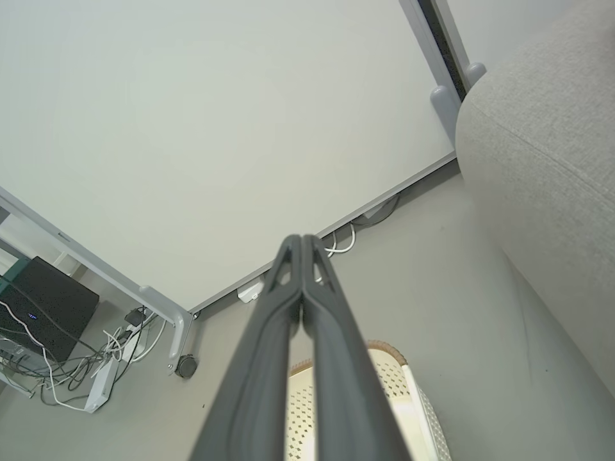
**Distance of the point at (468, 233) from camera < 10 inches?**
no

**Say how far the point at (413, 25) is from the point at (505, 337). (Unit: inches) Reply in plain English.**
The Euclidean distance from the point at (413, 25) to the point at (505, 337) measures 23.0 inches.

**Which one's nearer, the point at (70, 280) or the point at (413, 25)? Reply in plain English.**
Of the point at (70, 280) and the point at (413, 25), nearest the camera position is the point at (413, 25).

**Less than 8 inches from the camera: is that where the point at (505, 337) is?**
no

